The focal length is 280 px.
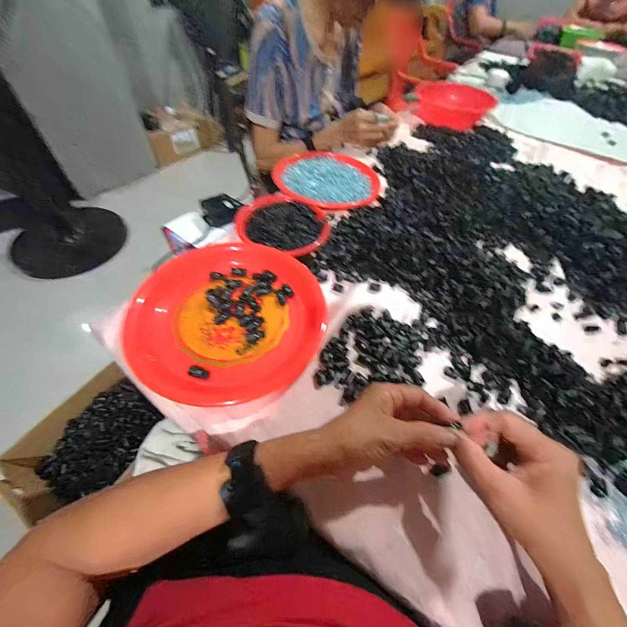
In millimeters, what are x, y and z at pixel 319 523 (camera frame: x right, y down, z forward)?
(6, 207, 273)

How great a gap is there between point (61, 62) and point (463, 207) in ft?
4.72

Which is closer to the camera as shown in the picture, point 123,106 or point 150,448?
point 150,448

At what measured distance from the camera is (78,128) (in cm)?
111.5

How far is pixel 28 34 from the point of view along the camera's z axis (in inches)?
34.52

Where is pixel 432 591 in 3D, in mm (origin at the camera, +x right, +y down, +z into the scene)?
(106, 247, 247)

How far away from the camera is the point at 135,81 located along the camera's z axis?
126.7 cm

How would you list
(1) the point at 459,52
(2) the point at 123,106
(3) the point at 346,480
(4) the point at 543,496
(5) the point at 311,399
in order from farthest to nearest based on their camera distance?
(1) the point at 459,52
(2) the point at 123,106
(5) the point at 311,399
(3) the point at 346,480
(4) the point at 543,496

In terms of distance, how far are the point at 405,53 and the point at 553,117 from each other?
619 millimetres

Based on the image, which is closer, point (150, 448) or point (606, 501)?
point (606, 501)

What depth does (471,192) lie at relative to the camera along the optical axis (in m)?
0.56

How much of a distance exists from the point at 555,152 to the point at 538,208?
0.37 metres

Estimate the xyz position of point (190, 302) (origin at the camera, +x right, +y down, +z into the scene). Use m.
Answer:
(-0.178, -0.016, 0.400)

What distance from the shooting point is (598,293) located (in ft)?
1.52

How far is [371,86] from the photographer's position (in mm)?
1259

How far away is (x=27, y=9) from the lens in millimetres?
855

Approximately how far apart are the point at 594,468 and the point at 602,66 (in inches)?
62.52

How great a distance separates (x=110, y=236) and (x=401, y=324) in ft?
4.26

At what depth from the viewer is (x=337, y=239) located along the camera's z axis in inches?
18.86

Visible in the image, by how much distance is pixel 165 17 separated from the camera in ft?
4.04

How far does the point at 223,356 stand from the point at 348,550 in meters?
0.24

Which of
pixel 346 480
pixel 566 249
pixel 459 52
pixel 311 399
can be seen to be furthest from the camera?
pixel 459 52

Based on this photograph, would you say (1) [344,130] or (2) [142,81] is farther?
(2) [142,81]
